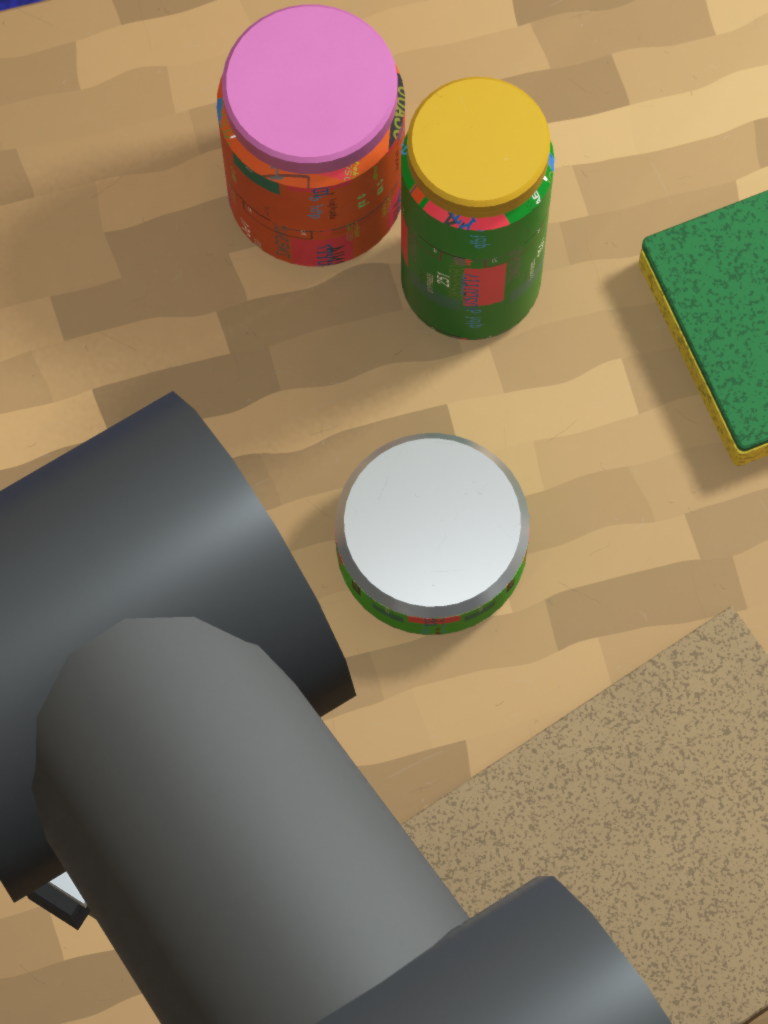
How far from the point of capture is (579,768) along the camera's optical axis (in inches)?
50.76

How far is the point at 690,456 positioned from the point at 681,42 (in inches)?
8.14

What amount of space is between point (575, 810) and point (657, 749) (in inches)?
1.75

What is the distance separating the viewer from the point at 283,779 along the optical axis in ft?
2.419

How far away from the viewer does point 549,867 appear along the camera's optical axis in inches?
50.23

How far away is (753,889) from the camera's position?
127.2cm

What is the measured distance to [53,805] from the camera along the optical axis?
0.769 m

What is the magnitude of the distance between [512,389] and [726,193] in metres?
0.139

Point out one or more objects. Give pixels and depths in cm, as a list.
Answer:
- can (432, 533): 131.2 cm

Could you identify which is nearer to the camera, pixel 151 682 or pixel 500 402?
pixel 151 682

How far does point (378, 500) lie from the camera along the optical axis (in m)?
1.317

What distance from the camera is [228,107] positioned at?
1292 mm

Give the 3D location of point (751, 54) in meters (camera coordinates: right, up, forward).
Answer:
(0.173, 0.215, 1.422)

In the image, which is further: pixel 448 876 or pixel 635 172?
pixel 635 172

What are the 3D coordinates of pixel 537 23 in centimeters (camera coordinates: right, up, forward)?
(7.3, 23.1, 142.8)

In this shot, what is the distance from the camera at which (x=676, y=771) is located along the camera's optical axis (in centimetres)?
128.9

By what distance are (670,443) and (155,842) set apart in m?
0.663
